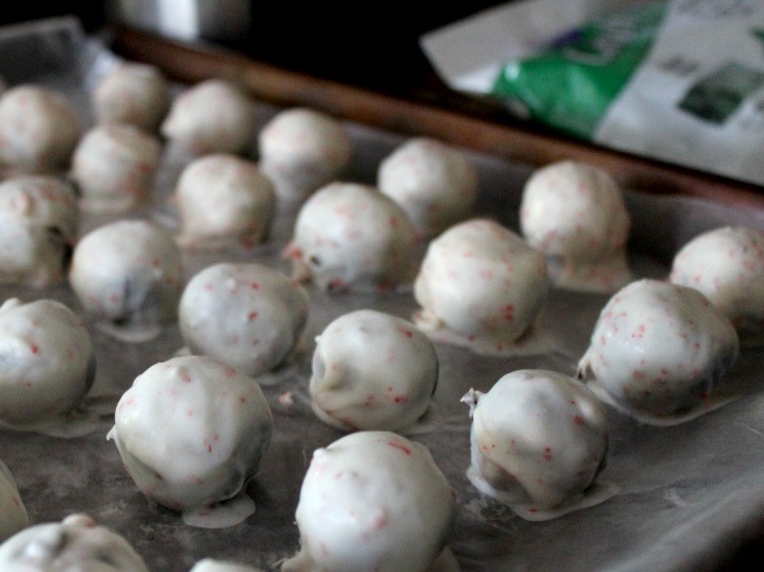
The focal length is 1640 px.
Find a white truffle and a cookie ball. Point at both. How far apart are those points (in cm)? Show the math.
White truffle: pixel (378, 535), depth ≈ 32.1 cm
Cookie ball: pixel (195, 438), depth ≈ 34.9 cm
Offset across the image ≈ 4.1 cm
Depth offset = 34.9 − 32.1 = 2.8 cm
Distance = √(offset across the image² + depth offset²) = √(4.1² + 2.8²) = 5.0 cm
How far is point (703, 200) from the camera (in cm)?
45.3
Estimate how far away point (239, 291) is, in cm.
40.3
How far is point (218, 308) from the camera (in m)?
0.40
